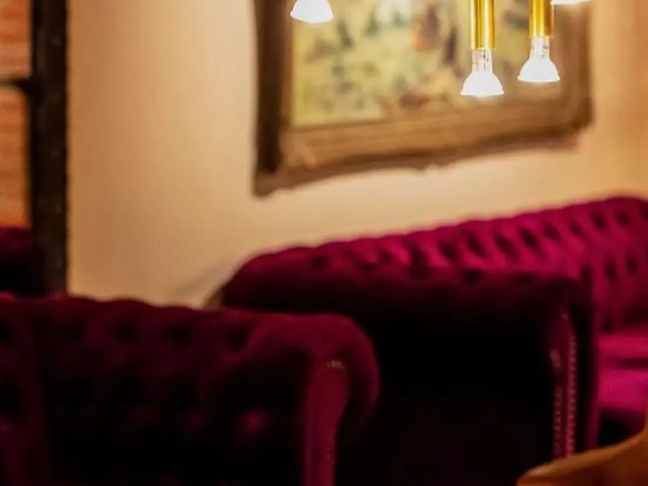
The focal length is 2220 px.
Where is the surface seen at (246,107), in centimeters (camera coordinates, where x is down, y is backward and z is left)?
(-35, -569, 20)

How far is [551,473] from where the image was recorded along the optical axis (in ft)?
13.7

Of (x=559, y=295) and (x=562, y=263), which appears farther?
(x=562, y=263)

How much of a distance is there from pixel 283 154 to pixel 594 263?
1272 mm

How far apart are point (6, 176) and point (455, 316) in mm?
1090

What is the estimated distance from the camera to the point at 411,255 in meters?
5.83

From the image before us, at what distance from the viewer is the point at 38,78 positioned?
5074mm

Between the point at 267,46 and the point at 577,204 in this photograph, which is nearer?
the point at 267,46

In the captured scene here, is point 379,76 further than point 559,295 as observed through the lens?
Yes

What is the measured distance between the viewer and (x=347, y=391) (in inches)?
181

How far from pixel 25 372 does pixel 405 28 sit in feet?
6.45

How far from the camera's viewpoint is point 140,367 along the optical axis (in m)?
4.63

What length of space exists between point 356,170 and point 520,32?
3.36 ft

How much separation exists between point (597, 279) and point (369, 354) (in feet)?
6.91

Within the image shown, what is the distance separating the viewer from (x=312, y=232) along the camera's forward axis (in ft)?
19.6

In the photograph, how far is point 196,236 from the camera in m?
5.55

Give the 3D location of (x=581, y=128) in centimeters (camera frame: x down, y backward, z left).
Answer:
(-37, -727, -84)

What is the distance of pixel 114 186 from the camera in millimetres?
5303

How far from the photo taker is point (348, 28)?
19.6 ft

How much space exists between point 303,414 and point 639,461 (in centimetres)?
67

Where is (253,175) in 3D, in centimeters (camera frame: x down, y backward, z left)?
(-17, -573, 18)
